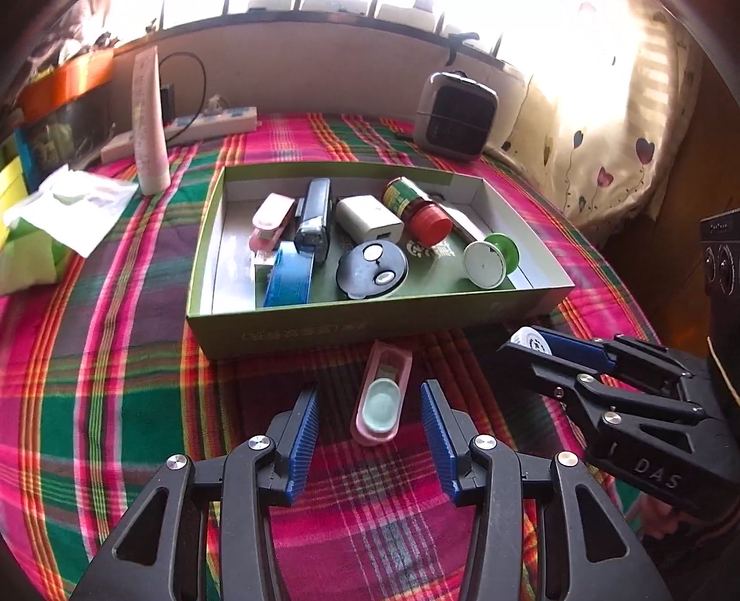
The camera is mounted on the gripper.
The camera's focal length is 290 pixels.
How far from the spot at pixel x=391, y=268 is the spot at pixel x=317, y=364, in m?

~0.064 m

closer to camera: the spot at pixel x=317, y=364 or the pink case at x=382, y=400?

the pink case at x=382, y=400

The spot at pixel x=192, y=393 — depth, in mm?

~113 mm

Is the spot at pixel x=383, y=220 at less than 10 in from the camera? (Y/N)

Y

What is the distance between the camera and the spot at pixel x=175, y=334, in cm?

~12.8 cm

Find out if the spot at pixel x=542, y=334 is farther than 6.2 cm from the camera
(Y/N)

Y

